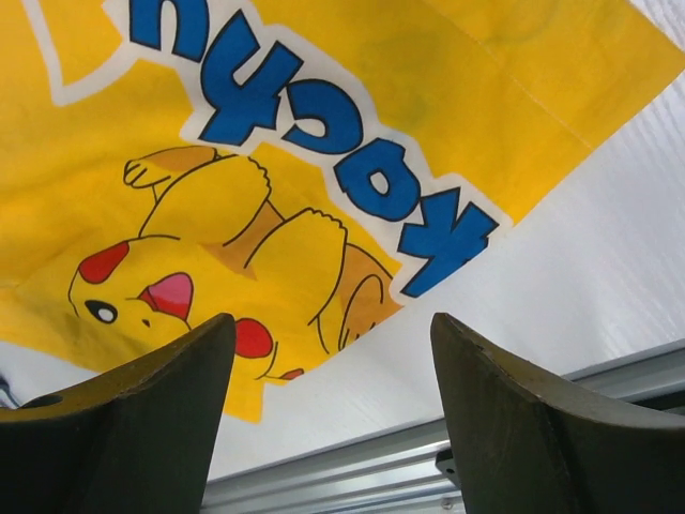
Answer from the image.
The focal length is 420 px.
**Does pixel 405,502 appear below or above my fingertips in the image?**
below

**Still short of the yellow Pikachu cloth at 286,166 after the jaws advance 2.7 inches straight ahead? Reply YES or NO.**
YES

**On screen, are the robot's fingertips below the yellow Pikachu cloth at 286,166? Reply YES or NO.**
YES

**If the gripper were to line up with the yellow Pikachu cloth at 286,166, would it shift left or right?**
left

